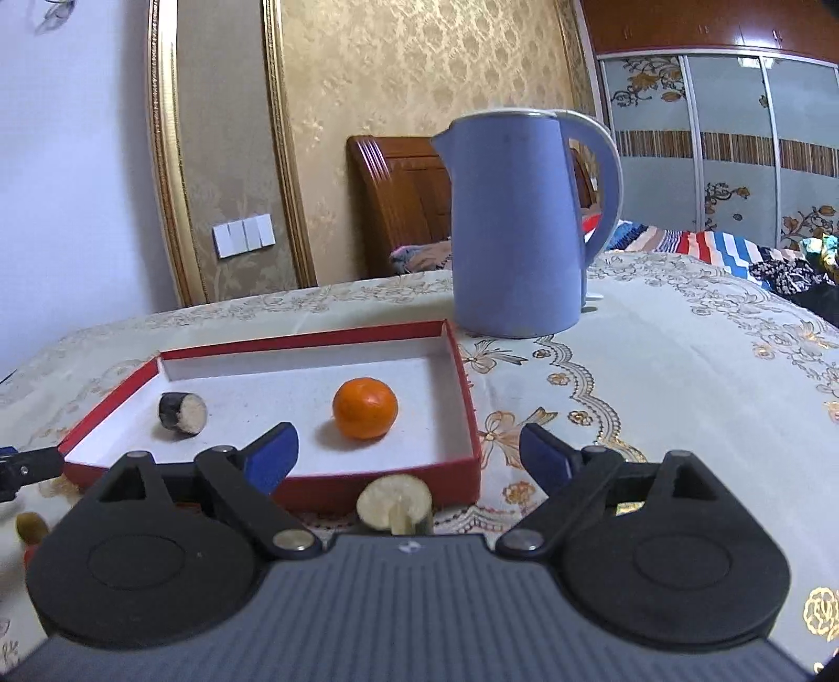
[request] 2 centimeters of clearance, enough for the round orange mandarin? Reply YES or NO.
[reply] NO
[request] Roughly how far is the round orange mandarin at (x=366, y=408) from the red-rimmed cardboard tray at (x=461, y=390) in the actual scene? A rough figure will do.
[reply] Roughly 7 centimeters in a straight line.
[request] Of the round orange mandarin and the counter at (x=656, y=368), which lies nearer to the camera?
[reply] I'd say the round orange mandarin.
